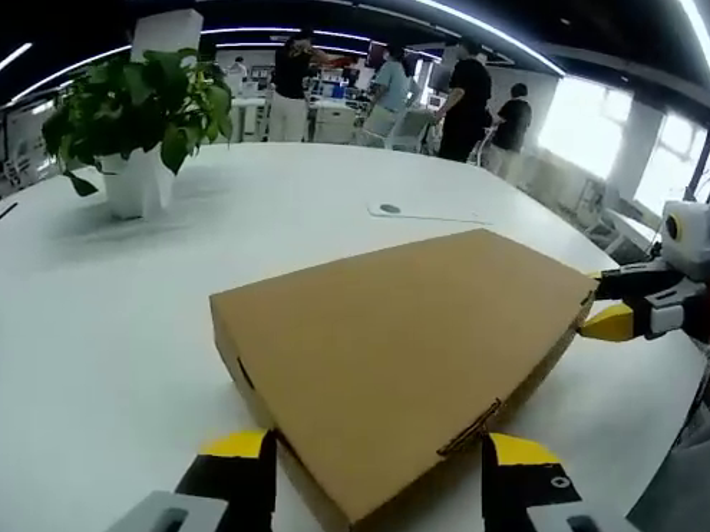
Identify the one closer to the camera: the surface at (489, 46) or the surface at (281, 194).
the surface at (281, 194)
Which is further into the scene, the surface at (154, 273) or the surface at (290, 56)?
the surface at (290, 56)
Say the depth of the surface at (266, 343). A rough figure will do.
13 centimeters
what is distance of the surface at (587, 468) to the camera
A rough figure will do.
17 centimeters
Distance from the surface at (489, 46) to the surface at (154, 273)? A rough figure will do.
602 centimeters
